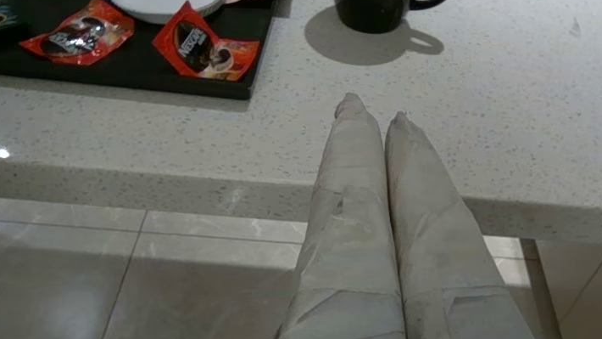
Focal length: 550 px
How far does the spot at x=490, y=82 lie from the point of view of this shot?
=> Roughly 44.6 cm
Quick one: depth of the spot at x=554, y=70?
=> Roughly 46.3 cm
Please report the distance between the lens and the spot at x=53, y=308.
=> Roughly 119.8 cm
Is the spot at x=8, y=155 more remote from the camera than the spot at x=557, y=323?
=> No
Estimate how far from the lens the spot at x=103, y=90 is.
=> Roughly 40.9 cm
Please determine how far apart the spot at x=103, y=90 and the spot at x=486, y=140 are.
=> Roughly 28.3 cm
Based on this photo, what's the distance between the spot at x=53, y=308 and the spot at x=557, y=323?
=> Roughly 108.8 cm
